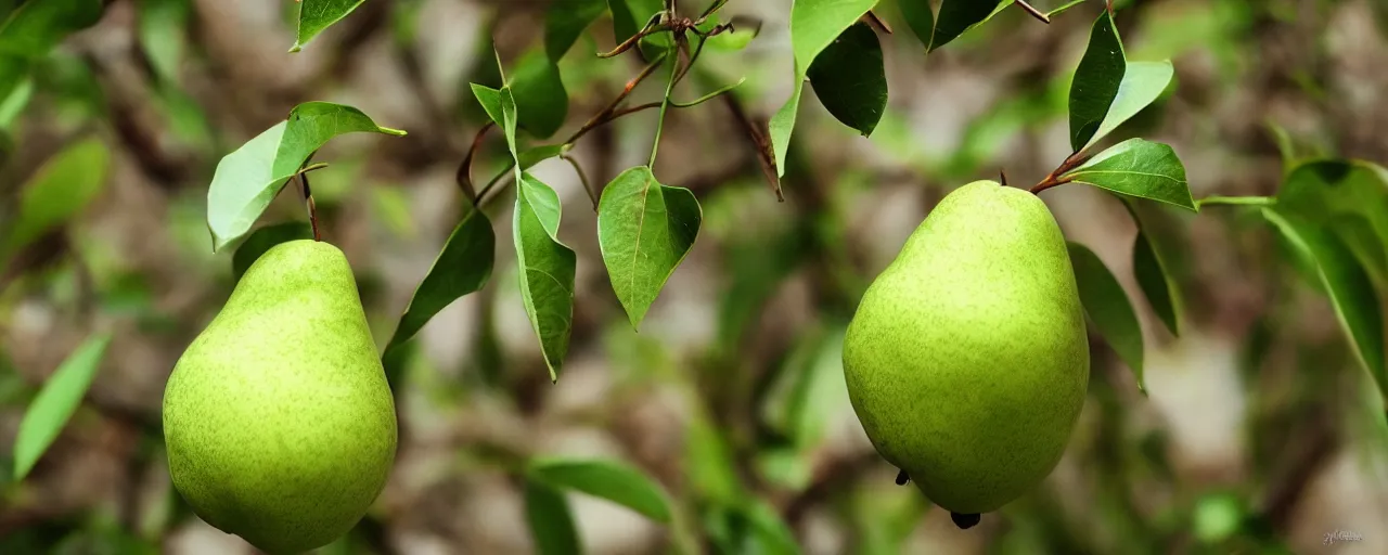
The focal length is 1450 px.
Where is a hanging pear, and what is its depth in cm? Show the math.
Pixel: (972, 351)
Endpoints: (955, 520), (994, 182)
Span in the image = sqrt((994 - 955)**2 + (520 - 182)**2) = 340 px
Actual span ~ 9.8 cm
Distance = focal length * actual span / span in the image = 1450 * 9.8 / 340 = 41.8 cm
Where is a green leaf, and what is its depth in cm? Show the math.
Pixel: (543, 268)
Endpoints: (531, 177), (556, 379)
Span in the image = sqrt((556 - 531)**2 + (379 - 177)**2) = 204 px
Actual span ~ 5.7 cm
Distance = focal length * actual span / span in the image = 1450 * 5.7 / 204 = 40.5 cm
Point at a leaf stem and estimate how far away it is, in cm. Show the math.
Pixel: (665, 105)
Endpoints: (650, 167), (682, 38)
Span in the image = sqrt((682 - 650)**2 + (167 - 38)**2) = 133 px
Actual span ~ 4.0 cm
Distance = focal length * actual span / span in the image = 1450 * 4.0 / 133 = 43.6 cm
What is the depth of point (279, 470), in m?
0.409
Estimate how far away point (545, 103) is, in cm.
49.7
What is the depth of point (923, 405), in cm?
41.1
